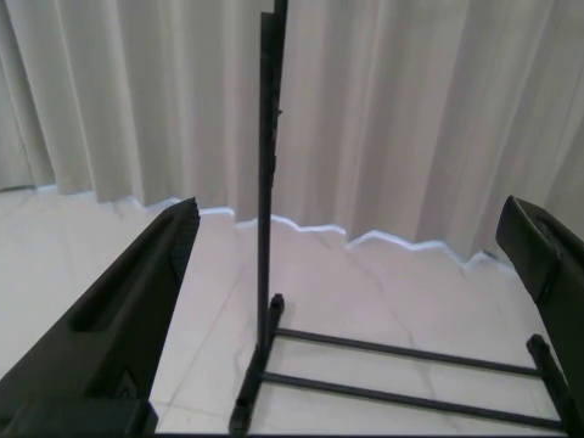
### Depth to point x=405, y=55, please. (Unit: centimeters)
Depth: 114.8 centimeters.

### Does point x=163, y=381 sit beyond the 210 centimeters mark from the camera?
nope

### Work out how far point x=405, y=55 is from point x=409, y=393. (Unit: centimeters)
roughly 93.2 centimeters

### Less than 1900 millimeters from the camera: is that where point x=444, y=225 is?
yep

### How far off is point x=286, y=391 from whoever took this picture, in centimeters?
It's roughly 86.5 centimeters from the lens.

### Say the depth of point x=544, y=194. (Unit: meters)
Maybe 1.187 meters.

